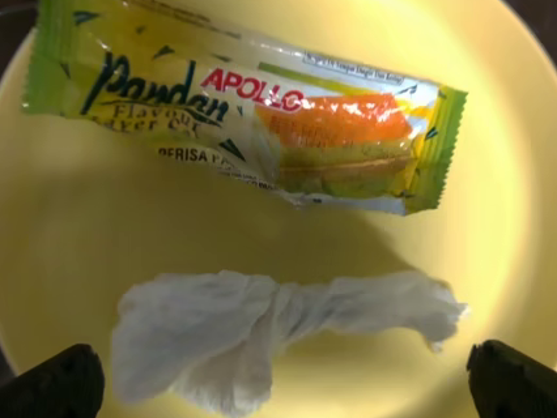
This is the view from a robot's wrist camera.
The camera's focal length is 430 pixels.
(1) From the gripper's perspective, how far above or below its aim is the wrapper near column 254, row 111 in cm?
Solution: Up 4.2 centimeters
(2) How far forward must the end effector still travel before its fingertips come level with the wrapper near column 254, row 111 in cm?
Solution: 6.7 centimeters
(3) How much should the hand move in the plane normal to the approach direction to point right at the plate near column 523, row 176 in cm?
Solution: Right 8.3 centimeters, up 2.1 centimeters
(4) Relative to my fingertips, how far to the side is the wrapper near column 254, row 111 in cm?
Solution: Left 0.8 centimeters
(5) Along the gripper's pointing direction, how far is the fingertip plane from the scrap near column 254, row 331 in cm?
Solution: 2.1 centimeters
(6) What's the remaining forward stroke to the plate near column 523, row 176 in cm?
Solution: 6.5 centimeters
